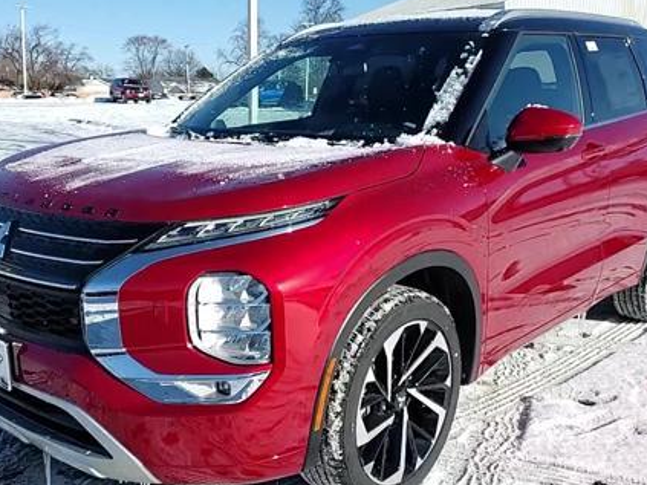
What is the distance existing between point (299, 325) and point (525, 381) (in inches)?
79.8

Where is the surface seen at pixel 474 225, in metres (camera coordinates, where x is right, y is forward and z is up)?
(0.56, 2.75, 0.06)

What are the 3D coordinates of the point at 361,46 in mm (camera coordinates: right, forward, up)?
(180, 3539, 946)

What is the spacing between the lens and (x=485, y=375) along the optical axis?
12.3 ft

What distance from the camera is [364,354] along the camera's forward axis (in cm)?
228

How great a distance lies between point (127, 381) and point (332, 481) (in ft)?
2.51

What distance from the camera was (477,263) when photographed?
2.80 meters

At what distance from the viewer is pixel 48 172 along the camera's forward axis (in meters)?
2.62

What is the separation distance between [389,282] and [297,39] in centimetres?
215

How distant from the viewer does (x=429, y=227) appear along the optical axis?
8.22 ft

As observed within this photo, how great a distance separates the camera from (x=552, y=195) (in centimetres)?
321

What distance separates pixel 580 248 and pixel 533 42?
3.22ft

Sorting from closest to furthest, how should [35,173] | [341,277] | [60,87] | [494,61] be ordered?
[341,277]
[35,173]
[494,61]
[60,87]

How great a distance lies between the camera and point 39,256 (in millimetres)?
2193

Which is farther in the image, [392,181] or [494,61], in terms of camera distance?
[494,61]

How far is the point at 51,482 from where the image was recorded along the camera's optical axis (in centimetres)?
262

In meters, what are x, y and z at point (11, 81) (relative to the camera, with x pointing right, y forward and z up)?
(-34.21, 76.77, 17.66)

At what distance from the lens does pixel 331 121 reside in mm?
3209

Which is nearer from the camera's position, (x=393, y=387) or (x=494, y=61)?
(x=393, y=387)

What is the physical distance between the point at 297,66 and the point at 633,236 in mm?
2041

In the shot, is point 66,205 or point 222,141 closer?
point 66,205

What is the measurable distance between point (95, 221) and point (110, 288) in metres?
0.28

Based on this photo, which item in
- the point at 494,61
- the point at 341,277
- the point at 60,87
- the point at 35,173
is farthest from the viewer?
the point at 60,87
